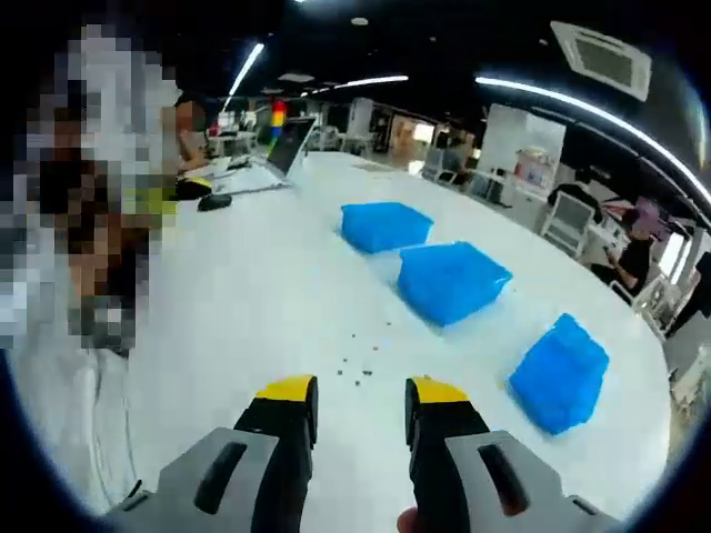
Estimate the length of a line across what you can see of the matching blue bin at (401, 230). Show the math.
Physical span ≈ 19.0 cm
Edge pixels: (341, 229), (431, 224)
Span in pixels = √((431 − 341)² + (229 − 224)²) = 90 px
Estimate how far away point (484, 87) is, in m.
2.83
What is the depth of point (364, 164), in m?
1.29
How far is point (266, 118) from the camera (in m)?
4.30
